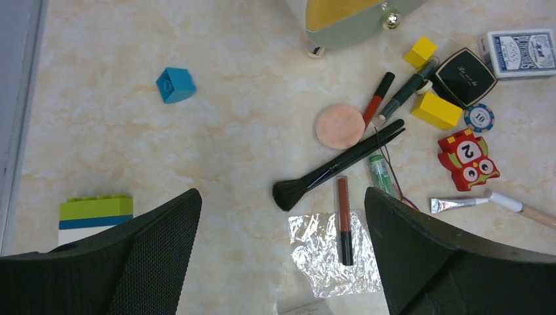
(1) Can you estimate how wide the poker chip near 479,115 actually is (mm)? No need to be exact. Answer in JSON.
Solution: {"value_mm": 40}
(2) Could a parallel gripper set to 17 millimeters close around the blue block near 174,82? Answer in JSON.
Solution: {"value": false}
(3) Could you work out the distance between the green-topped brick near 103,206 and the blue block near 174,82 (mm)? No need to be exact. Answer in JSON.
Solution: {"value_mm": 158}
